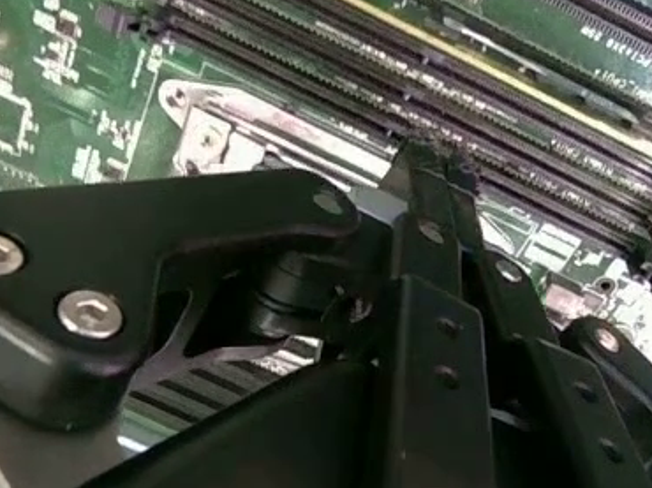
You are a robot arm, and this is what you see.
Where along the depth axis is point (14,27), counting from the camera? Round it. about 18 cm
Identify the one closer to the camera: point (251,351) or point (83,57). point (251,351)
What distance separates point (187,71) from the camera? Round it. about 18 cm
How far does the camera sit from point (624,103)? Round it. about 16 cm
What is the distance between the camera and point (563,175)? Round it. about 17 cm
